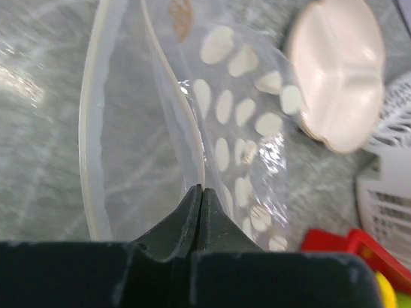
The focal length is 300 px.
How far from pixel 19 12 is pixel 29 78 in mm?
46

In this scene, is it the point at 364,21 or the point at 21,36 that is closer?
the point at 21,36

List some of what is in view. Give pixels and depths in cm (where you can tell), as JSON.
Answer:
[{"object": "bag", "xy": [236, 120], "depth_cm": 32.4}, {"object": "zipper strip", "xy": [175, 87]}]

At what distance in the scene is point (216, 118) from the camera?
310mm

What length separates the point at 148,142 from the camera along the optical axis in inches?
10.78

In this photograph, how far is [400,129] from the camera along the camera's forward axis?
1.365ft

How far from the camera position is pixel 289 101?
0.34 metres

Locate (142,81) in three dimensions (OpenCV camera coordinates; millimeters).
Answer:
(-56, -65, 266)

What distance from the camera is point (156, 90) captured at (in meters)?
0.27

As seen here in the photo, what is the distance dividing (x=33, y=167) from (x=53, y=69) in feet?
0.25

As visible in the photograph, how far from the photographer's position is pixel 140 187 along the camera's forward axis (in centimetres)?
27.3

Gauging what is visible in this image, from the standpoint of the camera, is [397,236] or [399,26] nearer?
[397,236]

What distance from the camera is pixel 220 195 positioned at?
1.049ft

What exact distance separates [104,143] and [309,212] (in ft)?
0.98

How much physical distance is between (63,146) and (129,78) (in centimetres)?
7.9

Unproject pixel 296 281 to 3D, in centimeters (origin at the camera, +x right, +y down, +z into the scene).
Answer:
(1.0, 1.3, 3.0)

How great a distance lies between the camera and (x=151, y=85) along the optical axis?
27.0 centimetres
